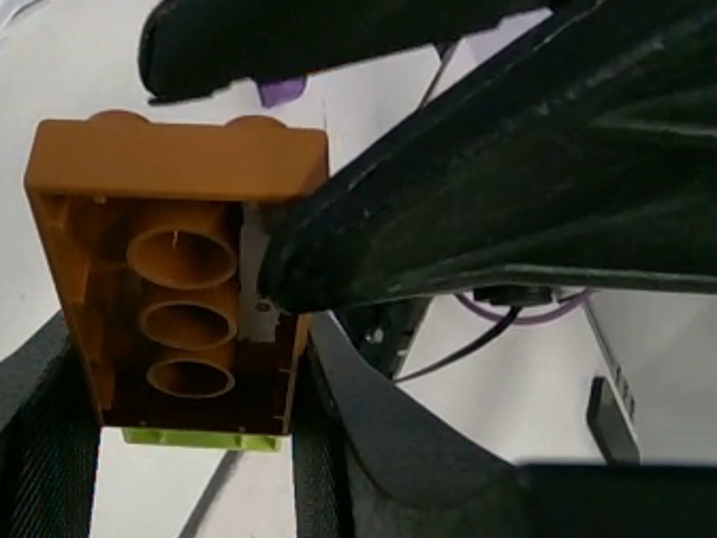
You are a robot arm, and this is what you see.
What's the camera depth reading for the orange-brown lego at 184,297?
4.1 in
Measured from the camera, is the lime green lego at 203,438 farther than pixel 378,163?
yes
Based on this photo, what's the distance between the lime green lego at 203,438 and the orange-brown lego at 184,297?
1.5 in
